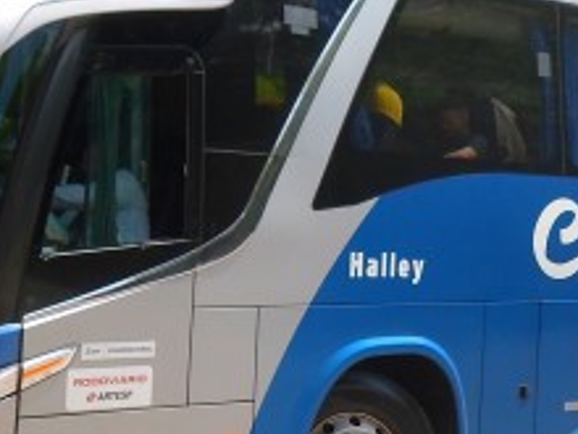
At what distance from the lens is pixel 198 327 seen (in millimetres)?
7796

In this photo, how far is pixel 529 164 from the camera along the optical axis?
9.42 meters

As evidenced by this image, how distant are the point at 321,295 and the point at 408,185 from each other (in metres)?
0.86

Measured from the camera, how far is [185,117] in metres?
7.84

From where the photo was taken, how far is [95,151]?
24.8 feet

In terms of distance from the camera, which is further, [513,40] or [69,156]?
[513,40]

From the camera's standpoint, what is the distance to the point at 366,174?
855 cm

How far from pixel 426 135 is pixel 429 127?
0.17 feet

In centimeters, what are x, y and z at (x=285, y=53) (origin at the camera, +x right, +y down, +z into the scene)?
(-2, -82, 822)

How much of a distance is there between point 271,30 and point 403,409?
7.14 feet

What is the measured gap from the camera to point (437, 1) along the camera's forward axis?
8993mm

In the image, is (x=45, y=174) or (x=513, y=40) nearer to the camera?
(x=45, y=174)

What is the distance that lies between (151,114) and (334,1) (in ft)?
4.30

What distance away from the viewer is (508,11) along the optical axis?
941cm

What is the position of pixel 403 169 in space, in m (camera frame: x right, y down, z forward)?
(0.61, -0.25, 8.72)

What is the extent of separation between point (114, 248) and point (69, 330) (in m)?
0.46

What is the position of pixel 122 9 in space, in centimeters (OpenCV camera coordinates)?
(-75, -94, 746)

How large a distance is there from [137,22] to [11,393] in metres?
1.83

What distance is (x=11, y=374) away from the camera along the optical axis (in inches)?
281

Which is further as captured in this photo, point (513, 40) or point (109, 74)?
point (513, 40)

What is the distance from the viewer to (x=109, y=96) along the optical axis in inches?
299
